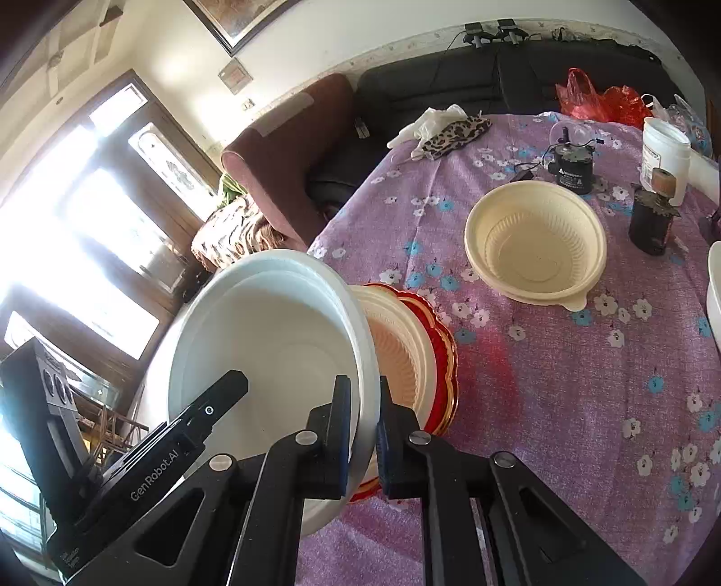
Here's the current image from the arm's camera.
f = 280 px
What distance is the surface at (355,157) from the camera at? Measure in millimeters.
1237 mm
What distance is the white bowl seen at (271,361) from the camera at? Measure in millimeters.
175 mm
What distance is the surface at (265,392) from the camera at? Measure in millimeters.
172 mm
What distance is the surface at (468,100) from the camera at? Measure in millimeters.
956 mm
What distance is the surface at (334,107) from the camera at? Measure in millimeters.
1287 mm
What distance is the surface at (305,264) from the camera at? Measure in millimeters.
128 mm
